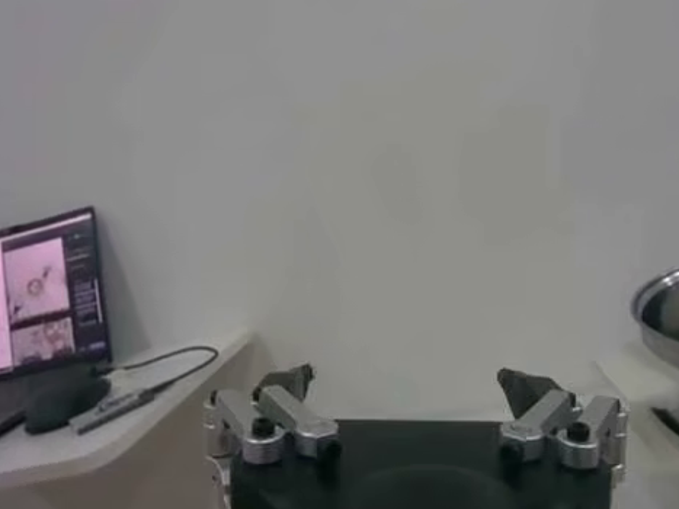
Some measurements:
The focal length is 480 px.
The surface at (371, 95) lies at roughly six hundred ninety-eight millimetres from the camera.
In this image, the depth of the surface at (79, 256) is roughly eight hundred five millimetres.
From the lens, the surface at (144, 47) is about seven hundred seventy-two millimetres away.
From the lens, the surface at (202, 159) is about seven hundred seventy-two millimetres away.
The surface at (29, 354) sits eight hundred two millimetres from the camera.
